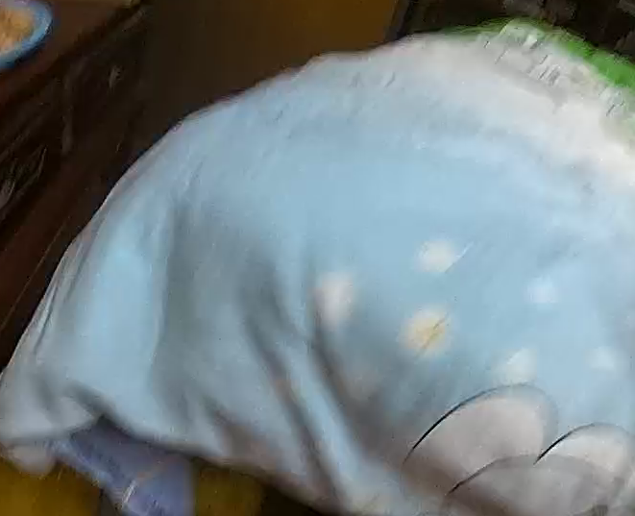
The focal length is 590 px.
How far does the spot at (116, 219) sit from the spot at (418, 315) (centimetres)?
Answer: Best guess: 14.2 centimetres.
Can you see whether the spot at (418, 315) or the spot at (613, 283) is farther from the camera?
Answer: The spot at (613, 283) is further away.
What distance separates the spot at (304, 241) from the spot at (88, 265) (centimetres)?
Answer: The distance is about 10.2 centimetres.
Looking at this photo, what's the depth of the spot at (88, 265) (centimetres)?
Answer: Roughly 26.1 centimetres from the viewpoint.
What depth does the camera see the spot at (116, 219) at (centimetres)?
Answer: 26.3 centimetres, roughly.
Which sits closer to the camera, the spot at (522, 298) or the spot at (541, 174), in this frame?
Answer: It looks like the spot at (522, 298) is nearer.
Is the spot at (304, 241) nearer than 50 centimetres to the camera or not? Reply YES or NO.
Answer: YES.
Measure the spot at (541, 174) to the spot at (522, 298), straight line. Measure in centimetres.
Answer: It comes to 12.4 centimetres.
